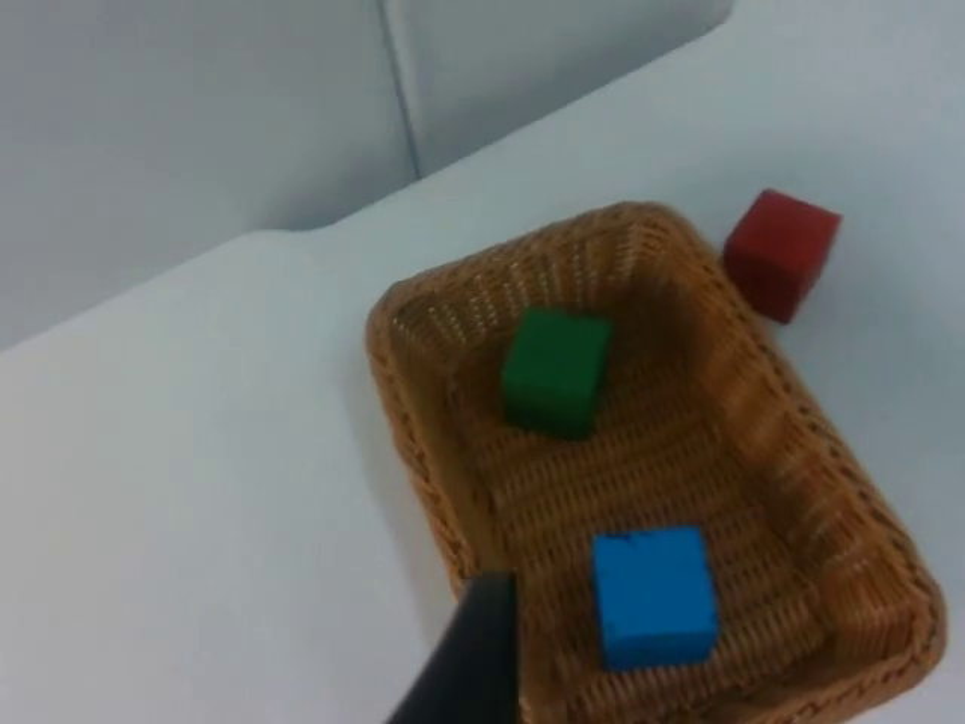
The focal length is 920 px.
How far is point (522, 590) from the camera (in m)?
0.477
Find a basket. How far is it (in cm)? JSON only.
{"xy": [415, 323], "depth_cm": 52.5}
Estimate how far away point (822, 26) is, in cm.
69.8
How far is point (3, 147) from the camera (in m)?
0.511
